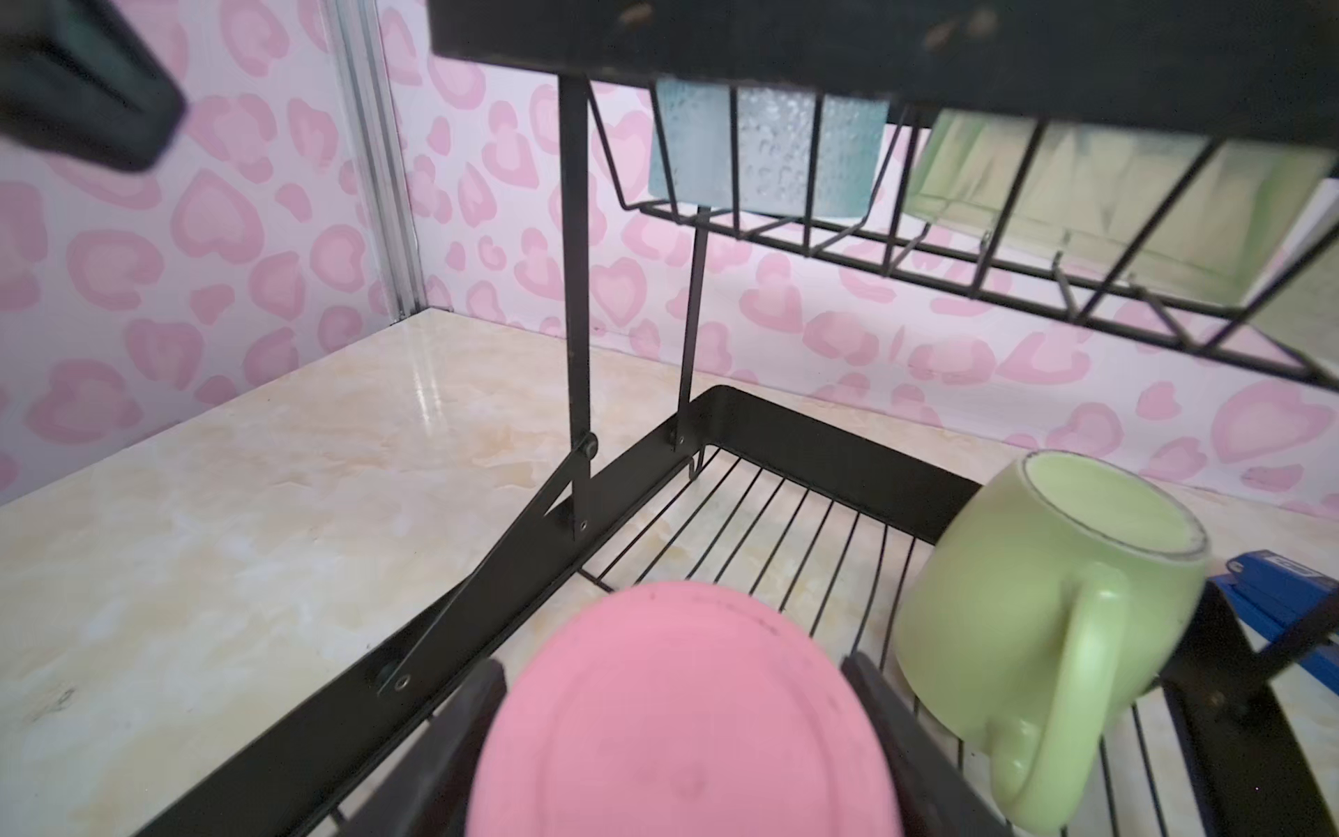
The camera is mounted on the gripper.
Tell me the actual length of the green mug near (1048, 602). I need it in centimetres. Write numbers in words. Answer: twelve centimetres
distance from camera to the pink cup near (681, 719), in centimetres? Write numbers in words. Answer: seven centimetres
